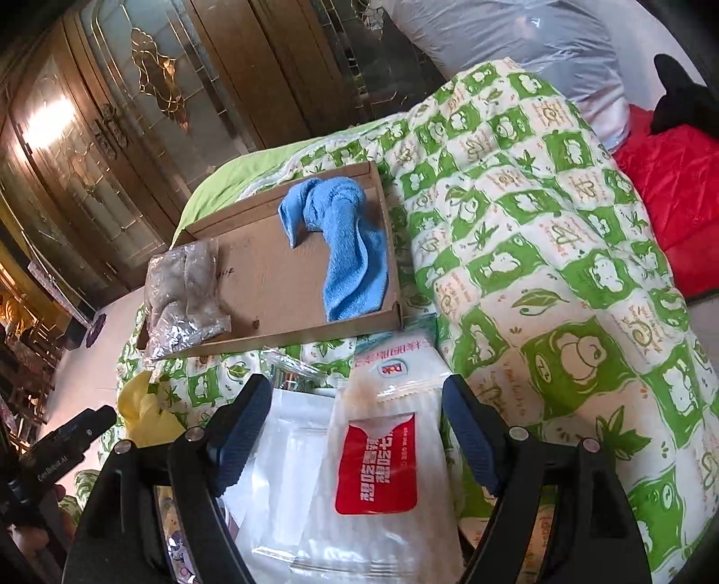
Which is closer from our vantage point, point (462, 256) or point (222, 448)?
point (222, 448)

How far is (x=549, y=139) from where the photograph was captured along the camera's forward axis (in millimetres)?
173

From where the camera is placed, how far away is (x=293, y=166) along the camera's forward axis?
0.366 meters

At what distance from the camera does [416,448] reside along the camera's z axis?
0.118 m

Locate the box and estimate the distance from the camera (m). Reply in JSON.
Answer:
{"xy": [270, 278], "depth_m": 0.280}

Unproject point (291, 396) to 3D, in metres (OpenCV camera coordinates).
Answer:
(-0.049, 0.069, 0.195)

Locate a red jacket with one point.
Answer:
(674, 189)

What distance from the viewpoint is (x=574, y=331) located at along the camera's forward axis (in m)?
0.091

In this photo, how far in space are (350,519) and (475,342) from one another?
0.110 metres

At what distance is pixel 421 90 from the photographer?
77.5cm

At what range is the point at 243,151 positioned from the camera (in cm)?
94.6

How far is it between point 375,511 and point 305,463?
80 millimetres

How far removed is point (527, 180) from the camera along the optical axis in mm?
173

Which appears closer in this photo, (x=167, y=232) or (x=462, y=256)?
(x=462, y=256)

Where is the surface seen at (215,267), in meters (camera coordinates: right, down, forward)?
(-0.173, -0.044, 0.305)

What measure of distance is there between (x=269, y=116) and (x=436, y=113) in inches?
33.88

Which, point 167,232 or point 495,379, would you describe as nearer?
point 495,379

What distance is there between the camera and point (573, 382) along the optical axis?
80mm

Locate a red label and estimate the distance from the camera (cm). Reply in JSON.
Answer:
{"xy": [381, 463], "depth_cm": 11.6}

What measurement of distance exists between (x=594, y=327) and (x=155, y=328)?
0.327 metres
